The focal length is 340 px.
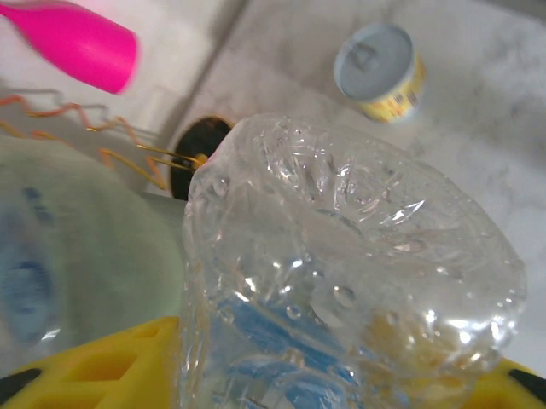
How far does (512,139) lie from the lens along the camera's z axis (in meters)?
0.29

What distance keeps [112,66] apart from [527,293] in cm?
47.8

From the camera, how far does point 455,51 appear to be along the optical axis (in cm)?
32.9

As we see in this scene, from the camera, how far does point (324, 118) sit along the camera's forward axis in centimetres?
40.7

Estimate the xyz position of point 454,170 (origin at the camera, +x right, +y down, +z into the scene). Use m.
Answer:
(0.173, -0.035, 0.318)

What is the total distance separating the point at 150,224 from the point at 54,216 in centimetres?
5.0

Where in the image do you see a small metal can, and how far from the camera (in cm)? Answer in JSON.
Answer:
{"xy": [380, 72], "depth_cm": 30.8}

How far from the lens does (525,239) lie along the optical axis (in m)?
0.28

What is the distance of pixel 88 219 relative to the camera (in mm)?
172

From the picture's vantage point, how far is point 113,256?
17.4 centimetres

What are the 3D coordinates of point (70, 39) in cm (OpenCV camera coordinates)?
(-22.1, -18.3, 36.2)

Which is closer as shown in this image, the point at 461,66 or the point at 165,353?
the point at 165,353

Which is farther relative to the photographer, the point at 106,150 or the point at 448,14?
the point at 106,150

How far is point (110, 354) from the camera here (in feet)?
0.23

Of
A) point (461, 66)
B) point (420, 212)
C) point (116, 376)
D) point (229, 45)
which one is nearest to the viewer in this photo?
point (116, 376)

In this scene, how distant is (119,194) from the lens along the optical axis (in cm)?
19.6

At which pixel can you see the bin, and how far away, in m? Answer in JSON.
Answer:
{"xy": [77, 256], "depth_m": 0.161}

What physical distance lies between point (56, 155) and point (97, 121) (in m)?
0.36

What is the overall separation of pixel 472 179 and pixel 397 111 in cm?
9.6
